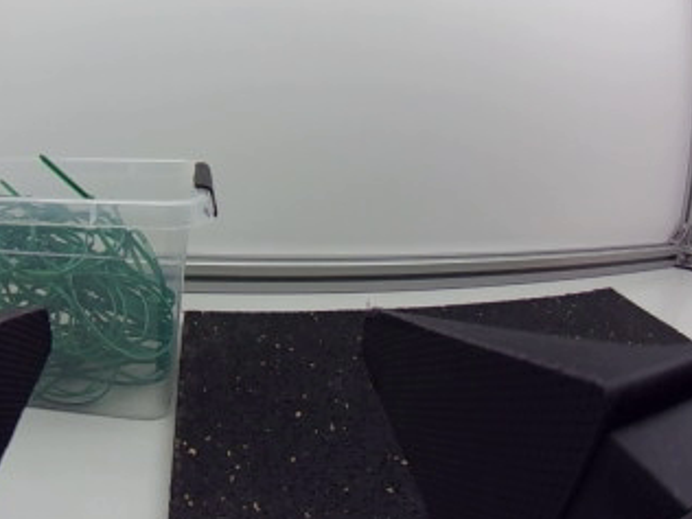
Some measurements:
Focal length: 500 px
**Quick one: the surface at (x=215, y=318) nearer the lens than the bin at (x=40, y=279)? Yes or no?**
no

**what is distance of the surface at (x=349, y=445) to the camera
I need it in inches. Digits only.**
13.4

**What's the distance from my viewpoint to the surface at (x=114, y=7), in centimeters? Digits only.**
49.6

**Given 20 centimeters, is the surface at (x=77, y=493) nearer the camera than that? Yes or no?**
no

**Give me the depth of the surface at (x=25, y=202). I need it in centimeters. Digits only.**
25.0

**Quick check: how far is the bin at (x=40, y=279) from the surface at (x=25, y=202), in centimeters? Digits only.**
5.6

